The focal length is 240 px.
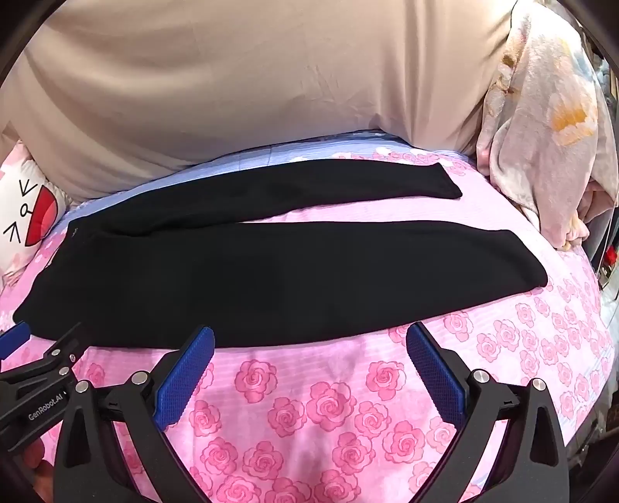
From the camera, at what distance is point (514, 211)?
1.099ft

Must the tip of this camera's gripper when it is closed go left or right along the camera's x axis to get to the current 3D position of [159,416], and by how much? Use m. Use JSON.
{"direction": "left", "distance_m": 0.049}

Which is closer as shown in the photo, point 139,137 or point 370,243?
point 370,243

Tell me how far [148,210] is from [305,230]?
25.5cm

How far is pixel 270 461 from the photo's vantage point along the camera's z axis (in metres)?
0.123

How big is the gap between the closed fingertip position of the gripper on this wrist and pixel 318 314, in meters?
0.084

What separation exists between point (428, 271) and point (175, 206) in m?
0.363

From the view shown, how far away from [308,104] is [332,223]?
0.272 m

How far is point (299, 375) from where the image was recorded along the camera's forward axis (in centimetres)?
17.5

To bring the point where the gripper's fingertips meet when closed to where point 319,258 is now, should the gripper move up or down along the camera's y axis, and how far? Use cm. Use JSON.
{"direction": "up", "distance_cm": 3.8}

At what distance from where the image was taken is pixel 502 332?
0.179 metres

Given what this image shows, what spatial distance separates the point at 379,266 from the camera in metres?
0.244

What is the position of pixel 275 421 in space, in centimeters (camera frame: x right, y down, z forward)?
(-2.6, 12.1, 14.7)

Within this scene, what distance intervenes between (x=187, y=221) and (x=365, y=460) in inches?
13.51

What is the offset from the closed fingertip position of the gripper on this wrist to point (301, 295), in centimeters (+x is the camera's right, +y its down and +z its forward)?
(-1.0, -0.2, 9.7)

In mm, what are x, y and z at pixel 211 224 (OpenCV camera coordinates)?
(-139, -48, 311)

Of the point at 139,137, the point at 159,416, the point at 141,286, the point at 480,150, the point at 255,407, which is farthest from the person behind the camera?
the point at 480,150

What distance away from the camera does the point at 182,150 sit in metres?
0.425

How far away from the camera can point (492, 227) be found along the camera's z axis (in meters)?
0.300

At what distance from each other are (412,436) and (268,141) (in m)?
0.545

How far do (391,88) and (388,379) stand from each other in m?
0.513

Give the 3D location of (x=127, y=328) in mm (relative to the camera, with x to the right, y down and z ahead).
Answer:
(-202, 76, 198)

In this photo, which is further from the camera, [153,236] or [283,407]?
[153,236]

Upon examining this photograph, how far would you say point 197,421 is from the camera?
0.143m

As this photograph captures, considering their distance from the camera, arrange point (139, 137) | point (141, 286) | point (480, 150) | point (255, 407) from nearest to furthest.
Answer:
1. point (255, 407)
2. point (141, 286)
3. point (139, 137)
4. point (480, 150)

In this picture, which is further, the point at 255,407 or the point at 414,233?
the point at 414,233

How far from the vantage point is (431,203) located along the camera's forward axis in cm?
34.4
